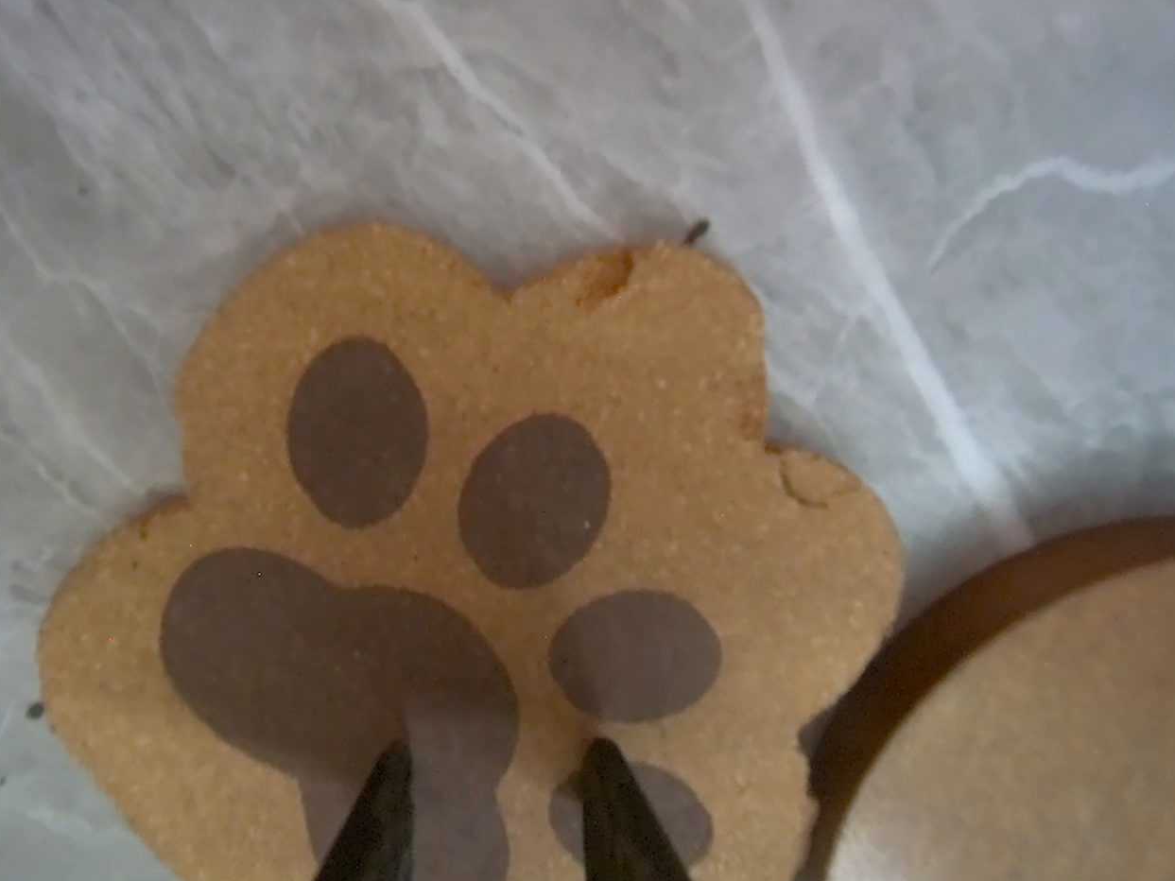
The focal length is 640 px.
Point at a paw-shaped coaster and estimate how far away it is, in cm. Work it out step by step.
Pixel: (494, 544)
Opposite edges: (186, 497), (800, 727)
Size in the image = √((800 − 186)² + (727 − 497)²) = 656 px
Actual size ≈ 9.6 cm
Distance from the camera = focal length × actual size ÷ size in the image = 640 × 9.6 ÷ 656 = 9.4 cm
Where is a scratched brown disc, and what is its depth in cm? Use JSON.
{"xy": [1143, 808], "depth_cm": 9.0}
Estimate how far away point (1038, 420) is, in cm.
9.3
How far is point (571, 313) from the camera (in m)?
0.086
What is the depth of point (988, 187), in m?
0.088
